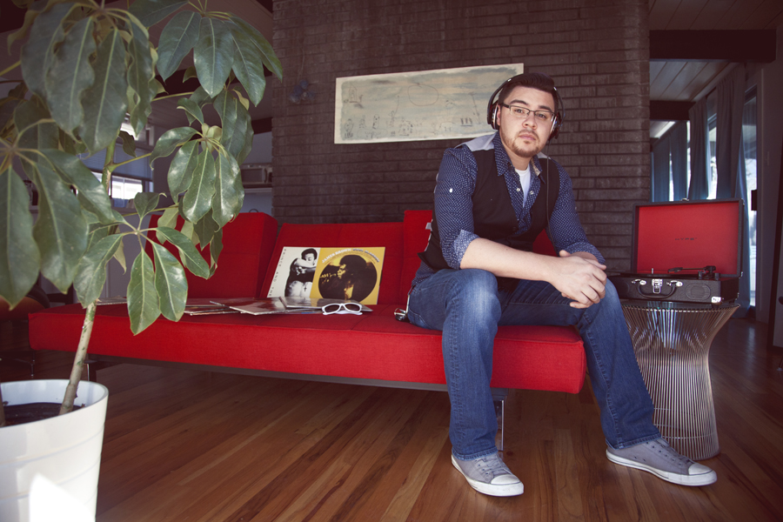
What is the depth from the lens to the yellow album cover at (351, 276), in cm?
230.9
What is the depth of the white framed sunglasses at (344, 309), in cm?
185.0
